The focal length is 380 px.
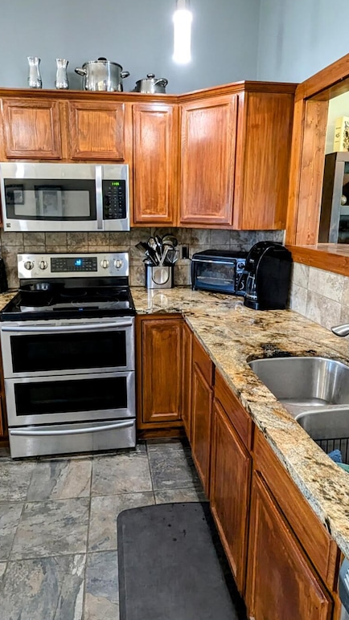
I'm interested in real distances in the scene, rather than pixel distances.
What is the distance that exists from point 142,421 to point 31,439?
698mm

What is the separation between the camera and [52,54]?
2.46 metres

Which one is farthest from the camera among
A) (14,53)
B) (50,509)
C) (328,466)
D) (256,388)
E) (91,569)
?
(14,53)

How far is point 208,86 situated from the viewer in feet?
8.79

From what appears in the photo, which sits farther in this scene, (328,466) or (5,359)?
(5,359)

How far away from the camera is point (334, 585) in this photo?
0.87m

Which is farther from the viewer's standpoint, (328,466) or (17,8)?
(17,8)

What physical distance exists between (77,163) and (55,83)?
542 millimetres

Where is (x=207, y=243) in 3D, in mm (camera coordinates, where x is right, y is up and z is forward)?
(247, 526, 2946)

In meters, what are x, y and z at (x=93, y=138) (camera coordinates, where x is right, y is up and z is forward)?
(-0.52, 1.12, 2.37)

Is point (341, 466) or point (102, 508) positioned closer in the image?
point (341, 466)

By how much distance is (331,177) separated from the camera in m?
2.70

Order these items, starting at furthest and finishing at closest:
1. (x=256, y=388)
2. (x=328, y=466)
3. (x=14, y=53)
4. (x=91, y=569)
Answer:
(x=14, y=53)
(x=91, y=569)
(x=256, y=388)
(x=328, y=466)

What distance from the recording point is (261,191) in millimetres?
2350

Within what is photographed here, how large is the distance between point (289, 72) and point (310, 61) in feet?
0.84

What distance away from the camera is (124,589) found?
166 centimetres

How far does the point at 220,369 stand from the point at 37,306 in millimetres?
1340

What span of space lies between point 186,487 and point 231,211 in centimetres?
164

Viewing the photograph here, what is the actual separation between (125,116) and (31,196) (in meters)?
0.80

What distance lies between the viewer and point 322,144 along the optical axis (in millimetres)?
2215

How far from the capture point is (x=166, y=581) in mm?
1700

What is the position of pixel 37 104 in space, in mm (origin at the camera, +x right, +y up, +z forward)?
(-861, 1295, 2273)

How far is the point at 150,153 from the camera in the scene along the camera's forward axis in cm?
247
